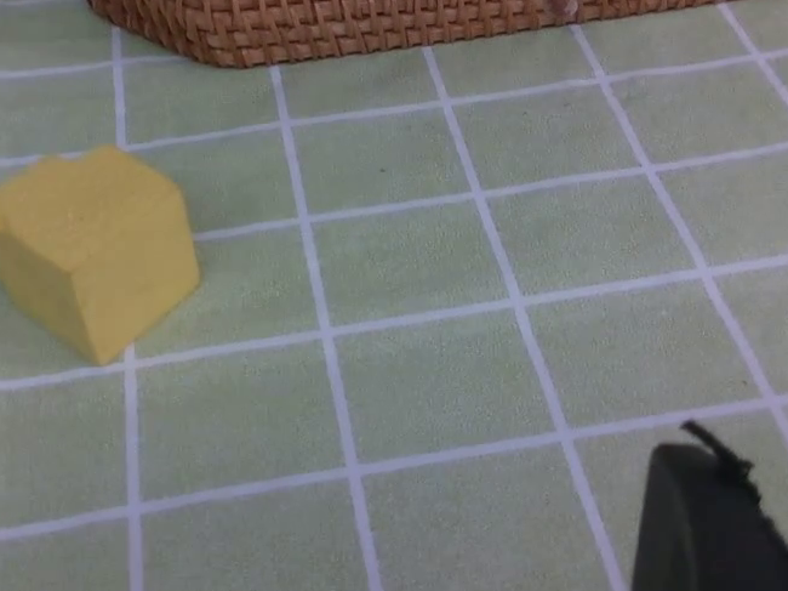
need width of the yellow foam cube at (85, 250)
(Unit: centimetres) 5.0
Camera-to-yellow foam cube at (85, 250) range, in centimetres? 24.2
